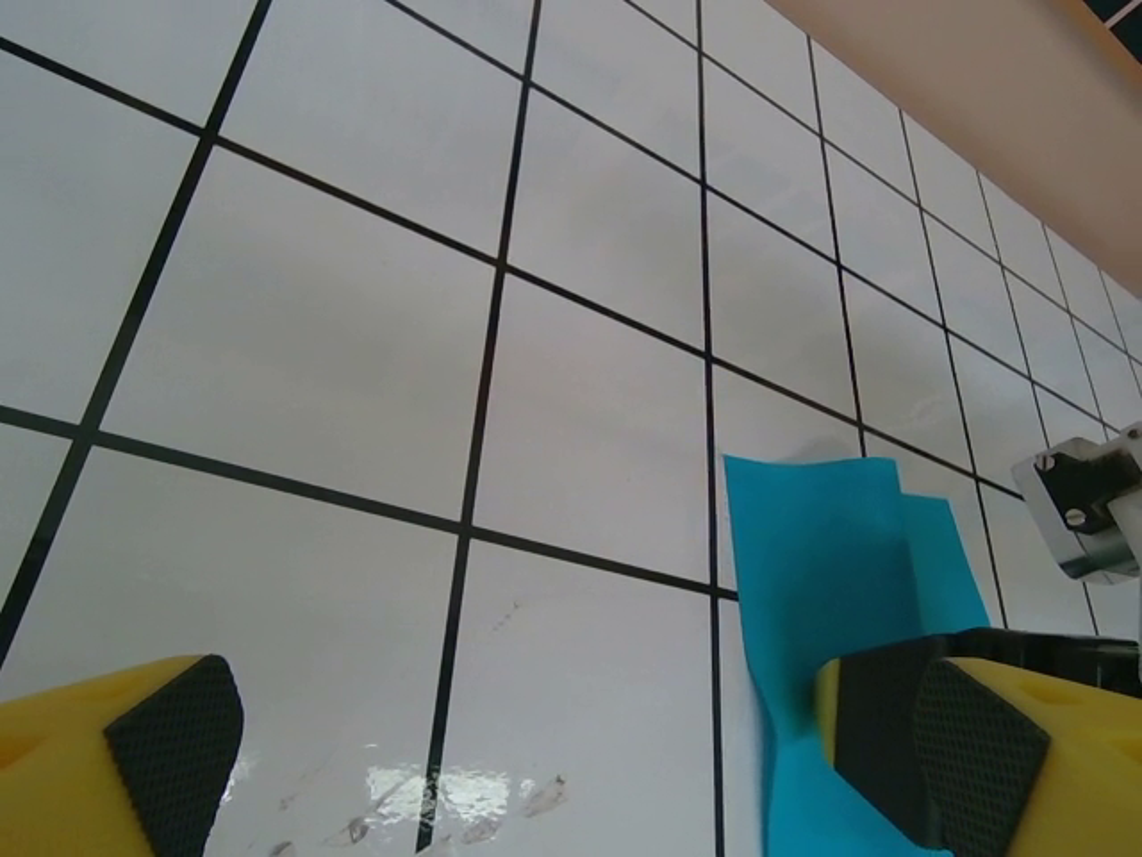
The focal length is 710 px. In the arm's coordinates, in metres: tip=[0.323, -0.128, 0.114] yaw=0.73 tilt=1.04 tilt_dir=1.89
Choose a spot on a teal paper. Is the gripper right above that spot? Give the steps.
Teal paper: at (850, 563)
Where the gripper would land: (336, 727)
Offset right in the picture ~ 0.212 m
Offset up in the picture ~ 0.073 m
Picture right, in the arm's axes = (cos(yaw), sin(yaw)) = (cos(0.73), sin(0.73)) = (0.745, 0.667)
Picture up, in the arm's axes = (-sin(yaw), cos(yaw)) = (-0.667, 0.745)
Move = offset right * picture right + offset up * picture up = 0.212 * (0.745, 0.667) + 0.073 * (-0.667, 0.745) = (0.109, 0.196) m
Target = tip + move = (0.323, -0.128) + (0.109, 0.196) = (0.432, 0.068) m
Length of the move = sqrt(0.109**2 + 0.196**2) = 0.224 m
Lined up (within 0.02 m)? 0.224 >= 0.02, so no
